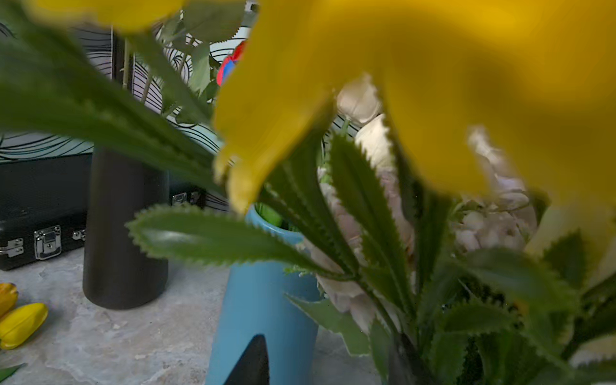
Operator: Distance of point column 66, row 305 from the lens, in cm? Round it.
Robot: 42 cm
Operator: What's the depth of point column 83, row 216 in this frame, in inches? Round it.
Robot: 20 in
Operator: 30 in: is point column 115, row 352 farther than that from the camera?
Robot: no
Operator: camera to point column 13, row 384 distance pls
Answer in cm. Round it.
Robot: 33 cm
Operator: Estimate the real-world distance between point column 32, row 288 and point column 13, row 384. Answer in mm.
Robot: 134 mm
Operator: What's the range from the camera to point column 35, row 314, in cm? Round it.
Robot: 37 cm
